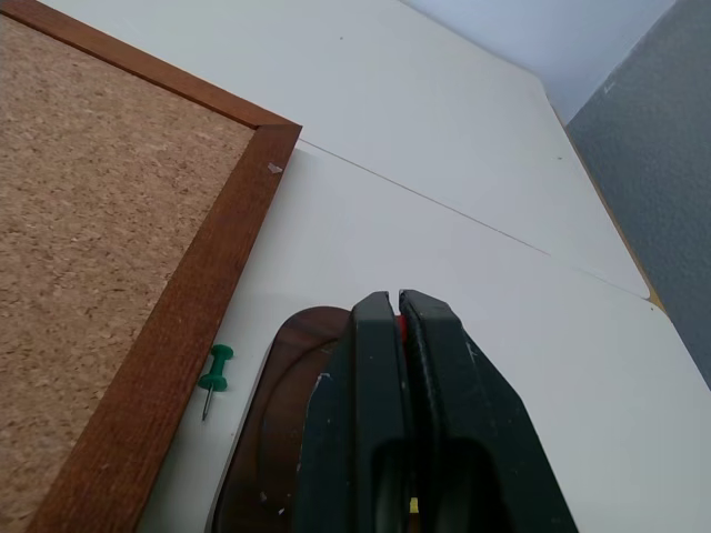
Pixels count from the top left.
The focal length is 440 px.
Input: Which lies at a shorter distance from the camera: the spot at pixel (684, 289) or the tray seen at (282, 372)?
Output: The tray seen at (282, 372).
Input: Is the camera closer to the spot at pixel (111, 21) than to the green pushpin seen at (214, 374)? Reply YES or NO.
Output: NO
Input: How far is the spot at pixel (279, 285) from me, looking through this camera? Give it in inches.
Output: I'd estimate 6.1 in.
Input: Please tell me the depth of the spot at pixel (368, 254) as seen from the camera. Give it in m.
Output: The depth is 0.185 m.
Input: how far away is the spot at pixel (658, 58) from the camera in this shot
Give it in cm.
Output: Around 50.5 cm.
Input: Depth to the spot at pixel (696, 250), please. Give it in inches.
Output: 16.9 in from the camera.
